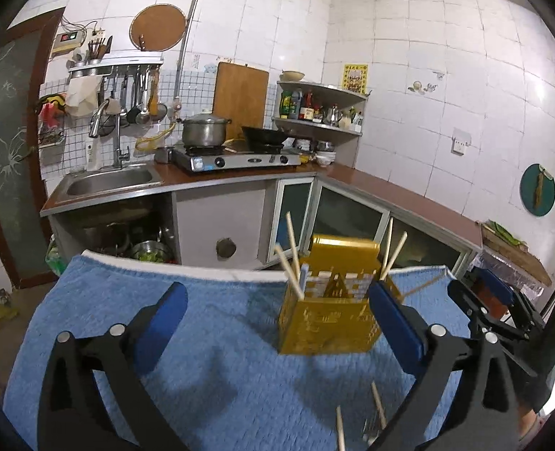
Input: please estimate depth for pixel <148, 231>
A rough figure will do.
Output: 120 cm.
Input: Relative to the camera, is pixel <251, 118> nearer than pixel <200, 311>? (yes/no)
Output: No.
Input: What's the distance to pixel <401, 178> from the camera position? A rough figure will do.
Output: 148 cm.
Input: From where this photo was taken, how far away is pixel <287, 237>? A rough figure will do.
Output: 150 cm.
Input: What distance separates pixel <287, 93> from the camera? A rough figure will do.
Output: 156 cm.
